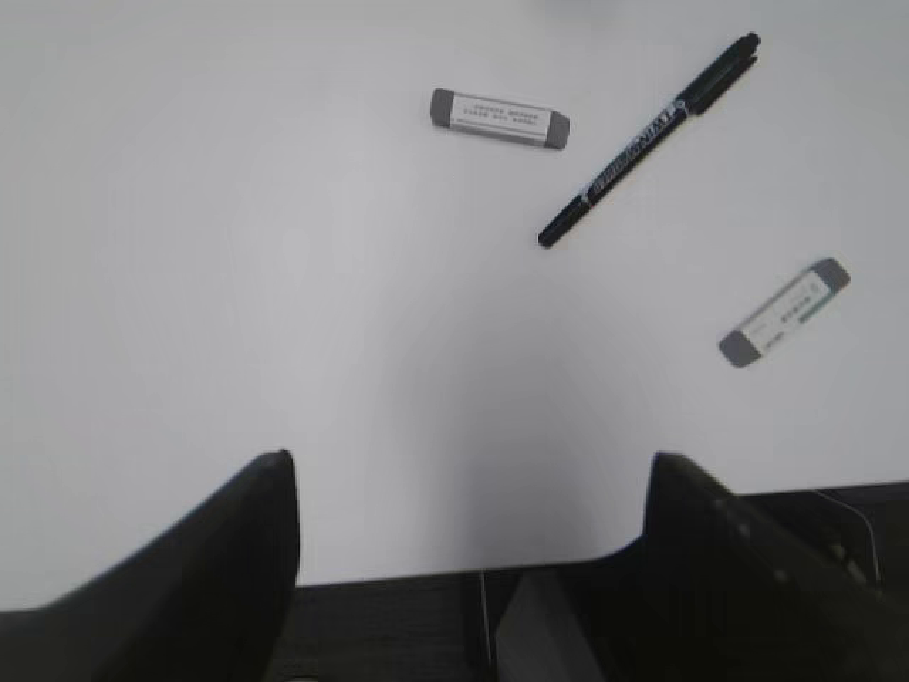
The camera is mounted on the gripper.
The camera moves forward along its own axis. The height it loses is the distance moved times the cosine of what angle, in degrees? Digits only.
1

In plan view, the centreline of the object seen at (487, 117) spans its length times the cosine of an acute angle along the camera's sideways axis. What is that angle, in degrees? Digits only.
11

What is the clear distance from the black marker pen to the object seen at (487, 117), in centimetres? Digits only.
2.1

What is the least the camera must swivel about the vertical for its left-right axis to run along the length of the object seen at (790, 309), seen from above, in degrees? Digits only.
40

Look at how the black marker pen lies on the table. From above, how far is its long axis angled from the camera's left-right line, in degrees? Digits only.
44

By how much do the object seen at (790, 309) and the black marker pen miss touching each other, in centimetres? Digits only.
8.6

